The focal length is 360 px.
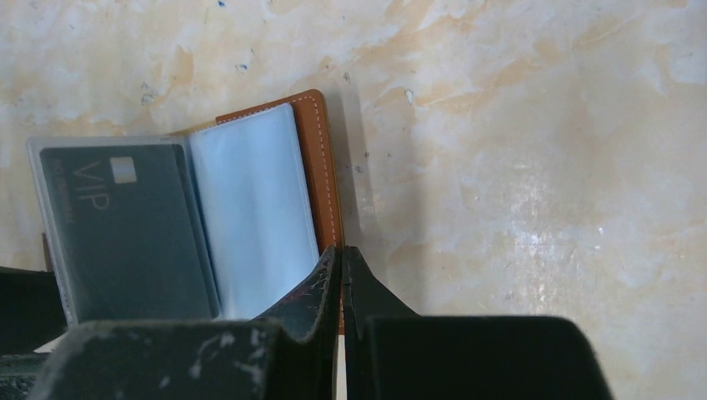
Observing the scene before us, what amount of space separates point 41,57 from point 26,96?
0.081ft

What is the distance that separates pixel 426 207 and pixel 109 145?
135 millimetres

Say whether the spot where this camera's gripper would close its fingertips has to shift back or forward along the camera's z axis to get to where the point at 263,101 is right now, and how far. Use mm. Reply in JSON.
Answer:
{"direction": "forward", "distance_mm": 27}

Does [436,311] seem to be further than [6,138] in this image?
No

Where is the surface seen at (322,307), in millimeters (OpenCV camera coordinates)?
(-7, 24, 83)

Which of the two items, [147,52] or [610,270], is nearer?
[610,270]

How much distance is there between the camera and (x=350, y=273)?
109 millimetres

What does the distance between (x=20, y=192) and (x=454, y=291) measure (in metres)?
0.26

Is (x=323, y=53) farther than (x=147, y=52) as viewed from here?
No

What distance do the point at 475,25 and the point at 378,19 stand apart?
42 millimetres

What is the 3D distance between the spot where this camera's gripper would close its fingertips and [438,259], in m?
0.04

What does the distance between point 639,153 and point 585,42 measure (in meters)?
0.05

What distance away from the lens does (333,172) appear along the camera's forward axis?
6.22 inches

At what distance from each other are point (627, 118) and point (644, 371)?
101 millimetres

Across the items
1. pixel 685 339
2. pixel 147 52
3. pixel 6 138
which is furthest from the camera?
pixel 6 138

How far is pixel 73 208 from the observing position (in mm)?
133

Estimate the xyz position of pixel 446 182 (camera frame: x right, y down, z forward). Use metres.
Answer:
(0.040, -0.009, 0.157)

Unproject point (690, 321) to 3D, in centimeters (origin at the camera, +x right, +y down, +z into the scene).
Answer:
(13.0, 4.6, 13.8)

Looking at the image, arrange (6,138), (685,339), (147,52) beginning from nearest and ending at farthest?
1. (685,339)
2. (147,52)
3. (6,138)

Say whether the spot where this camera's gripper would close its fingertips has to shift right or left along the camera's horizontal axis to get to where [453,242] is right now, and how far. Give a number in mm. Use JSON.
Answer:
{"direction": "right", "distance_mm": 48}

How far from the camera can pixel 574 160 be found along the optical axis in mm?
145

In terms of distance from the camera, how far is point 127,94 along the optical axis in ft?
0.64

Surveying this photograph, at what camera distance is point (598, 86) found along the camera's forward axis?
14.2 cm

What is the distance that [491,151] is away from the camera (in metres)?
0.15

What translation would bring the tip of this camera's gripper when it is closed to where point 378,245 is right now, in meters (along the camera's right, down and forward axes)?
(0.015, -0.001, 0.016)

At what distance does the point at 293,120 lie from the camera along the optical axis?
15.5 centimetres

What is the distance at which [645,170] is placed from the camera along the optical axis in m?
0.14
